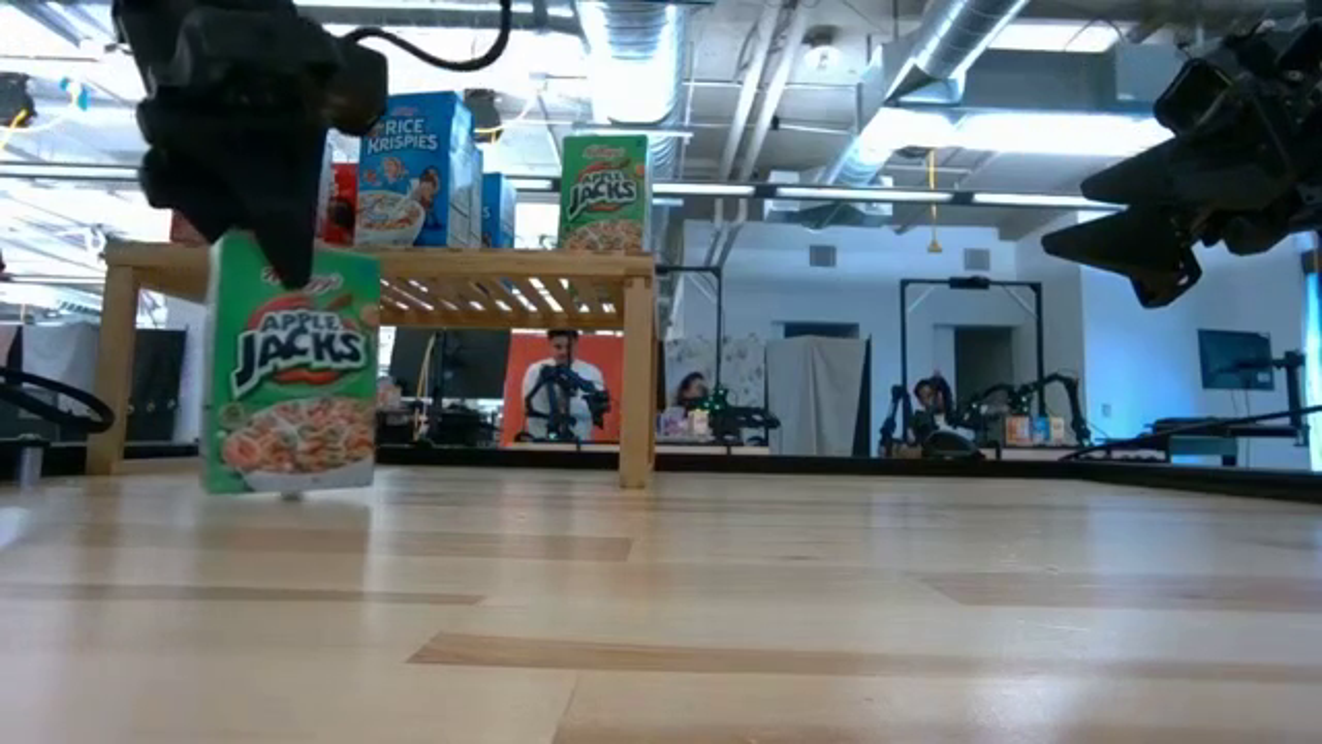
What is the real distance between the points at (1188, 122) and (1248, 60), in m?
0.044
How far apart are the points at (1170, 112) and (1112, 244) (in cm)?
8.8
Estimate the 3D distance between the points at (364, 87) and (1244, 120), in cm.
43.2
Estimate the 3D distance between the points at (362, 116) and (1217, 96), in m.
0.472
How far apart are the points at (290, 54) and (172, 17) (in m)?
0.087
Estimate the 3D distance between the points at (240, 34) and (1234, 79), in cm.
46.9
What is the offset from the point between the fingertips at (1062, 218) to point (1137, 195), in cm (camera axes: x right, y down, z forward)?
1.3, -0.2, -3.9
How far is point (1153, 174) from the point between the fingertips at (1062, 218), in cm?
4.7
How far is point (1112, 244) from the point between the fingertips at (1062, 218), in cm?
5.0
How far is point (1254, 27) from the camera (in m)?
0.340
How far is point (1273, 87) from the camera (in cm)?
34.5
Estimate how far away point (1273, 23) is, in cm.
34.1
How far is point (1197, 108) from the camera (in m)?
0.380
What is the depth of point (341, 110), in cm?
37.4
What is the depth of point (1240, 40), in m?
0.352
